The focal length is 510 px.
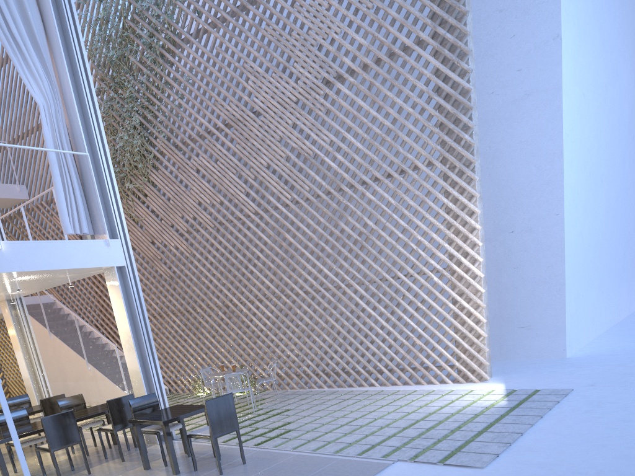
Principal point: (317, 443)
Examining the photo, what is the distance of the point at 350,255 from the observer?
435cm

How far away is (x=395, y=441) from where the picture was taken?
2871 millimetres

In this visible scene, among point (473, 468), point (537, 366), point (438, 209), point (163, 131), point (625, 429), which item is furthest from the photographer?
point (163, 131)

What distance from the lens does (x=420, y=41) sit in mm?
3669

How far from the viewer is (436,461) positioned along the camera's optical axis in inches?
96.7

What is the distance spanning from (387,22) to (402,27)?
4.31 feet

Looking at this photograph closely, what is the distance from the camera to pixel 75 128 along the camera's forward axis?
3139mm

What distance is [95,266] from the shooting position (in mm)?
3228

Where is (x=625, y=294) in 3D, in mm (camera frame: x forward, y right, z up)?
(6578, 3970, 1914)

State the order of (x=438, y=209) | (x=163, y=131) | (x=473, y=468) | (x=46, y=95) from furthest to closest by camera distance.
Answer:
1. (x=163, y=131)
2. (x=438, y=209)
3. (x=46, y=95)
4. (x=473, y=468)

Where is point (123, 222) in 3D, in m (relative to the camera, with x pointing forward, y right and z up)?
(3.35, -1.27, 1.45)

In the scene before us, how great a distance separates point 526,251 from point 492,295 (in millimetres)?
470

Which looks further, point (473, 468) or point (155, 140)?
point (155, 140)

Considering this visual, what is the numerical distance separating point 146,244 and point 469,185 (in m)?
3.51

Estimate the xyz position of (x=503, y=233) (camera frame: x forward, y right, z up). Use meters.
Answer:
(4.59, 1.67, 1.89)

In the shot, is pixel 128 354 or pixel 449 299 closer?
pixel 128 354

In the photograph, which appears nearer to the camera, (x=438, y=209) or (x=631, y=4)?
(x=438, y=209)

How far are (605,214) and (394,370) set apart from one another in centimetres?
312

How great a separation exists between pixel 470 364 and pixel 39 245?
122 inches

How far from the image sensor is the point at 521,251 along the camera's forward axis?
4545 mm

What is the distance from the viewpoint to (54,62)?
307 cm

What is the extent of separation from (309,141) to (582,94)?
2633 mm

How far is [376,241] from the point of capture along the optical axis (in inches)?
165
